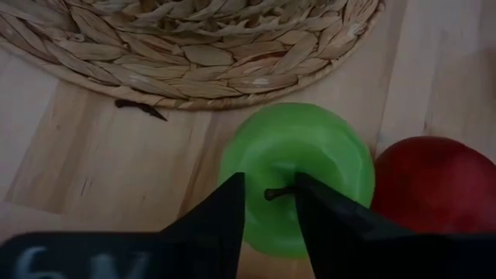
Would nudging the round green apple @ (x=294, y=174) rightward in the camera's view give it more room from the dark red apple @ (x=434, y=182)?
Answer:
No.
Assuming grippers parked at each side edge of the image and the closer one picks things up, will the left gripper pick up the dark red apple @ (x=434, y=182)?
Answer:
No.
